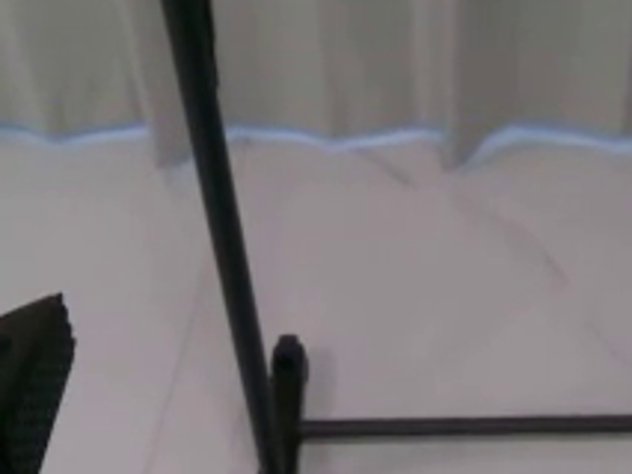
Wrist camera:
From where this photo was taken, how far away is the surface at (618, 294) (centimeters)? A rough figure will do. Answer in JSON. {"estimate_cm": 114}
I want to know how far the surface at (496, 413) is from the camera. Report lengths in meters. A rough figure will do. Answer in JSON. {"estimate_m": 1.01}
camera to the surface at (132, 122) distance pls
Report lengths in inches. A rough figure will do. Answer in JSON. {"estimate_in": 58}
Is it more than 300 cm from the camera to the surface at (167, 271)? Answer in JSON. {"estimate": false}
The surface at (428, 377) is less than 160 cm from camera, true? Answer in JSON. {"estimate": true}
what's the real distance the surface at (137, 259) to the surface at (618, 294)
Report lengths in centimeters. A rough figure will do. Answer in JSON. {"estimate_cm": 60}
